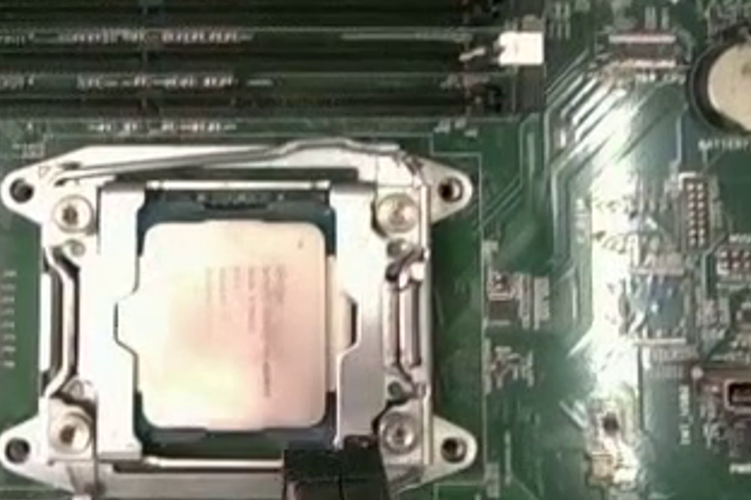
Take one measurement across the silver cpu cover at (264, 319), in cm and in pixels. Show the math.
Actual size ≈ 8.2 cm
Opposite edges: (42, 324), (429, 317)
Size in the image = √((429 - 42)² + (324 - 317)²) = 387 px
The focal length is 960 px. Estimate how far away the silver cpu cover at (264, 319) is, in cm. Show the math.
Depth = focal length × actual size / size in the image = 960 × 8.2 / 387 = 20.3 cm
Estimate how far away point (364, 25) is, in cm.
21.1
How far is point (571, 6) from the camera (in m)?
0.215
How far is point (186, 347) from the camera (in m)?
0.200
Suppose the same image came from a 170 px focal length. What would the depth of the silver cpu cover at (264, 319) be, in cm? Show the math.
Depth = focal length × actual size / size in the image = 170 × 8.2 / 387 = 3.6 cm
